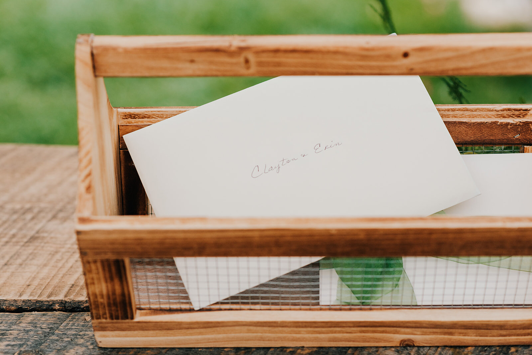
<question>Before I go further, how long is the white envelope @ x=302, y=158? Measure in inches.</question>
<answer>About 8.3 in.</answer>
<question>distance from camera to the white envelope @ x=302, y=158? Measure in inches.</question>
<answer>About 15.9 in.</answer>
